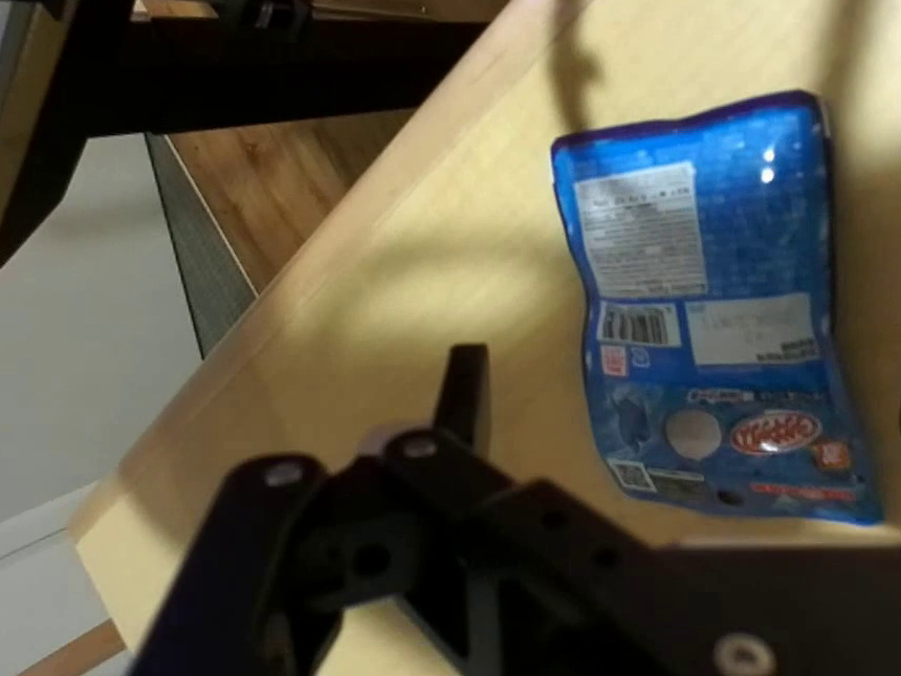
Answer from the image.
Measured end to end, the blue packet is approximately 117 millimetres.
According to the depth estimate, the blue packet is 201 millimetres from the camera.
